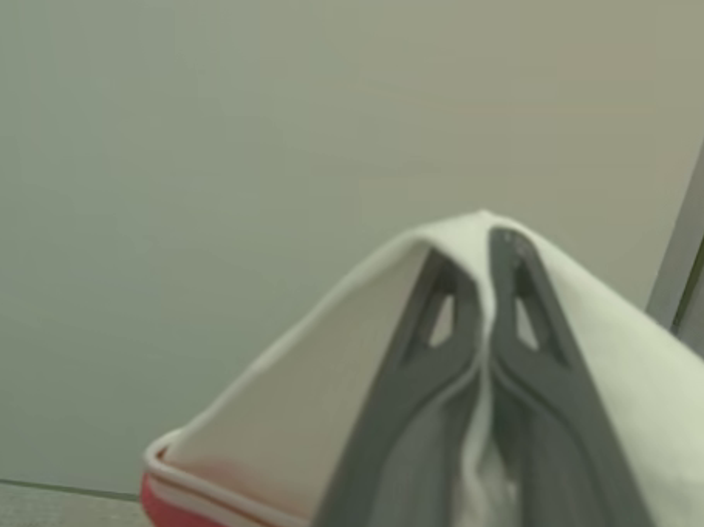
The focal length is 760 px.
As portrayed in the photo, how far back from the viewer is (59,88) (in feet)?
1.851

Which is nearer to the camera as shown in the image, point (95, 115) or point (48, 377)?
point (95, 115)

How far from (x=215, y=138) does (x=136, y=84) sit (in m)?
0.066

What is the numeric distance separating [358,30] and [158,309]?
0.893 ft

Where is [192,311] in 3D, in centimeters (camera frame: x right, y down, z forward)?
(-12.4, 3.7, 62.8)

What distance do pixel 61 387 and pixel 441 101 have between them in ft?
1.272

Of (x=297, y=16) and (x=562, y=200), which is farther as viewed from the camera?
(x=562, y=200)

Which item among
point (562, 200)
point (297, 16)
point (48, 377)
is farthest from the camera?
point (48, 377)

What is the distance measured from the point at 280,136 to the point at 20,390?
0.998 feet

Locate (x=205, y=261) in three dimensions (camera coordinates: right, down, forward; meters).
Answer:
(-0.112, -0.002, 0.611)

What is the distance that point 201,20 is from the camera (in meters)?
0.542

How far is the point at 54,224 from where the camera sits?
1.982ft

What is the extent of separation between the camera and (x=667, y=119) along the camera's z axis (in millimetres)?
554

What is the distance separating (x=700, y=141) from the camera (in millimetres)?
559

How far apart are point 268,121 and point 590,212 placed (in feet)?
0.855

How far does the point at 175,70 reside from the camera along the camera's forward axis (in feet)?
1.822

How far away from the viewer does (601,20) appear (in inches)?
20.80

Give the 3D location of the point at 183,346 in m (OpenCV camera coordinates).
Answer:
(-0.134, 0.067, 0.640)

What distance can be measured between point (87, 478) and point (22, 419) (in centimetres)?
7.4

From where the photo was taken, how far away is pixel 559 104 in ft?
1.813

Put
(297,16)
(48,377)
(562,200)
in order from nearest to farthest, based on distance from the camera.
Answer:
(297,16), (562,200), (48,377)

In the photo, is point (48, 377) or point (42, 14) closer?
point (42, 14)

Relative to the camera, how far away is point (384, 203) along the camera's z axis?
0.588 meters
